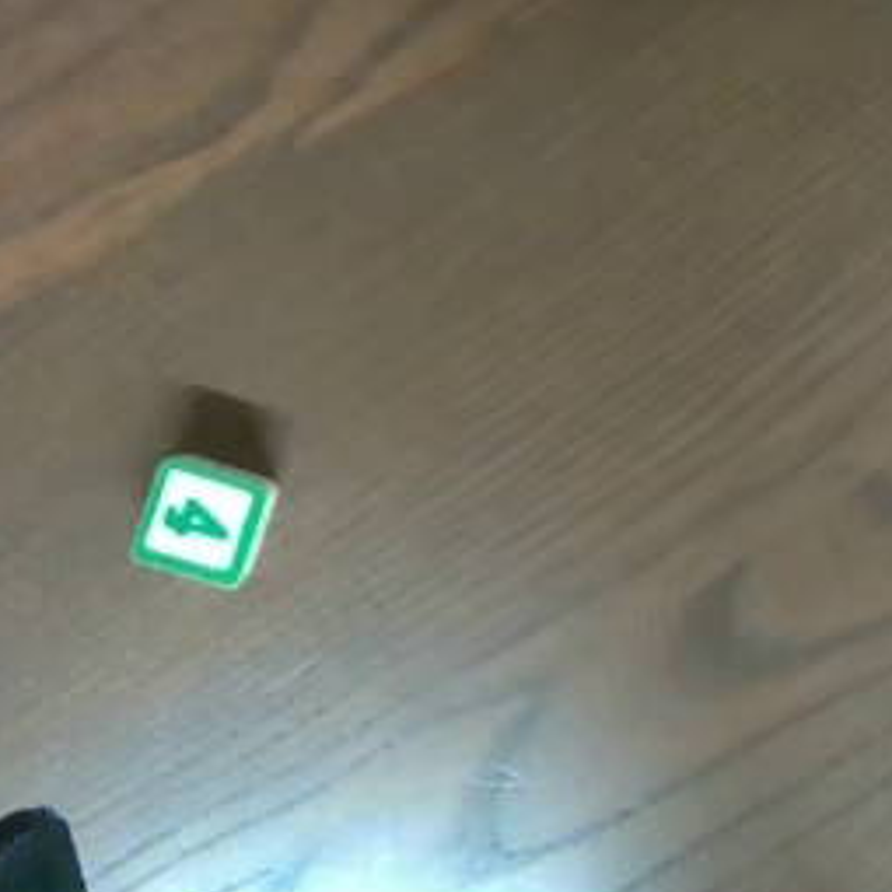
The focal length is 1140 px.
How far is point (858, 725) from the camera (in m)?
0.380
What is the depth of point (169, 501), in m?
0.305
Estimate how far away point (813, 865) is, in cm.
37.9
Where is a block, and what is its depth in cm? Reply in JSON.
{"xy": [204, 515], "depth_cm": 30.7}
